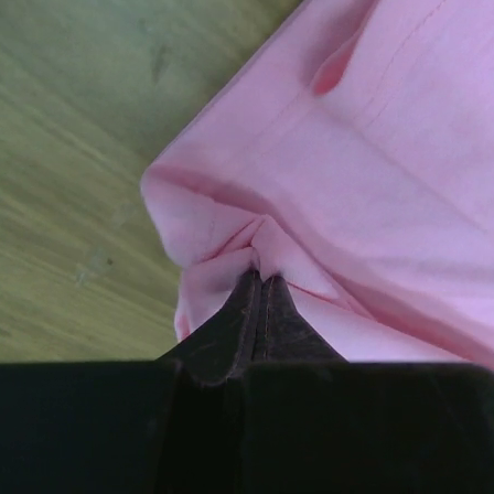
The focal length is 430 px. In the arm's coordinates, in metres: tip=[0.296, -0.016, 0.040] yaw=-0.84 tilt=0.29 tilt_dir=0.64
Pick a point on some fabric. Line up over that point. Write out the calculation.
Fabric: at (412, 163)
Spot straight below the gripper: (265, 258)
Offset right in the image ≈ 0.051 m
Offset up in the image ≈ 0.035 m
Image right, in the arm's axes = (cos(yaw), sin(yaw)) = (cos(-0.84), sin(-0.84)) = (0.667, -0.745)
Image up, in the arm's axes = (-sin(yaw), cos(yaw)) = (0.745, 0.667)
Move = offset right * image right + offset up * image up = 0.051 * (0.667, -0.745) + 0.035 * (0.745, 0.667) = (0.060, -0.015) m
Target = tip + move = (0.296, -0.016) + (0.060, -0.015) = (0.356, -0.031) m
Length of the move = sqrt(0.060^2 + (-0.015)^2) = 0.062 m
Lined up before moving (within 0.02 m)? 0.062 >= 0.02, so no
